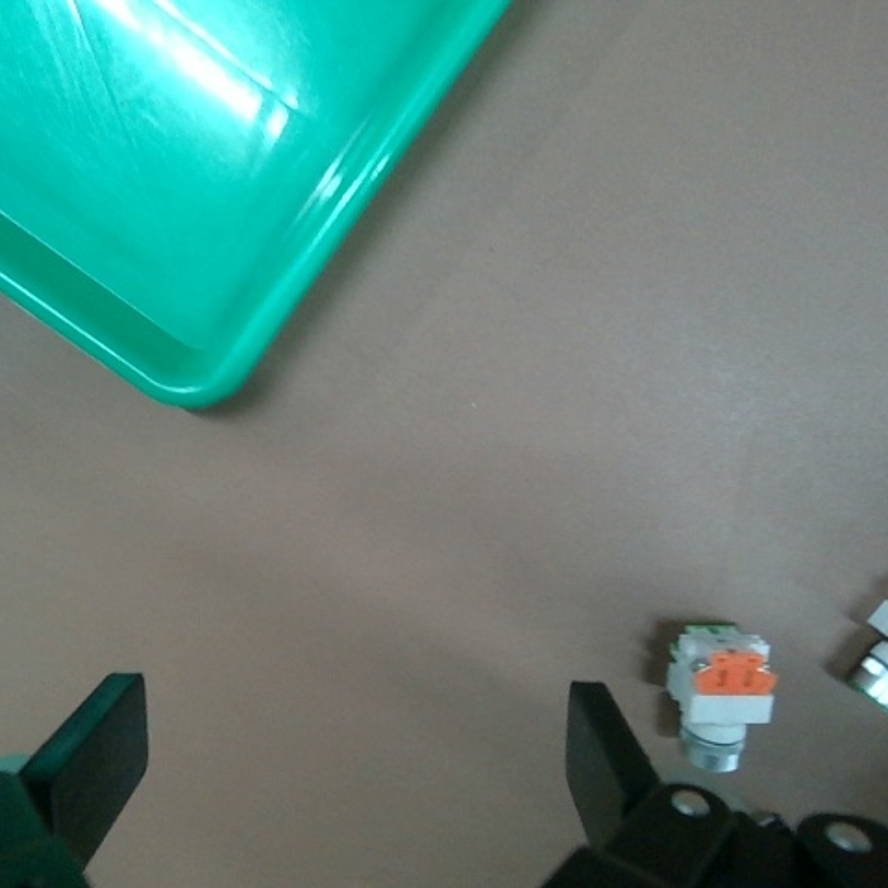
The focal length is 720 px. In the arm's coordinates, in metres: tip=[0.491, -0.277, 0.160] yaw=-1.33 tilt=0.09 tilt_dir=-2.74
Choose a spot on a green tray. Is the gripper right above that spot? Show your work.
Green tray: at (152, 167)
Spot straight below the gripper: (375, 525)
Error right in the image ~ -0.087 m
Error up in the image ~ 0.155 m
Image right, in the arm's axes = (cos(yaw), sin(yaw)) = (cos(-1.33), sin(-1.33)) = (0.238, -0.971)
Image up, in the arm's axes = (-sin(yaw), cos(yaw)) = (0.971, 0.238)
Move = error right * image right + error up * image up = -0.087 * (0.238, -0.971) + 0.155 * (0.971, 0.238) = (0.130, 0.121) m
New position = tip + move = (0.491, -0.277) + (0.130, 0.121) = (0.621, -0.156) m
Distance to move = sqrt(0.130**2 + 0.121**2) = 0.178 m
Lined up (within 0.02 m)? 0.178 >= 0.02, so no
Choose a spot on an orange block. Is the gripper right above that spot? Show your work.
Orange block: at (737, 674)
Spot straight below the gripper: (375, 525)
Error right in the image ~ 0.159 m
Error up in the image ~ -0.065 m
Image right, in the arm's axes = (cos(yaw), sin(yaw)) = (cos(-1.33), sin(-1.33)) = (0.238, -0.971)
Image up, in the arm's axes = (-sin(yaw), cos(yaw)) = (0.971, 0.238)
Move = error right * image right + error up * image up = 0.159 * (0.238, -0.971) + (-0.065) * (0.971, 0.238) = (-0.025, -0.170) m
New position = tip + move = (0.491, -0.277) + (-0.025, -0.170) = (0.466, -0.447) m
Distance to move = sqrt((-0.025)**2 + (-0.170)**2) = 0.172 m
Lined up (within 0.02 m)? 0.172 >= 0.02, so no
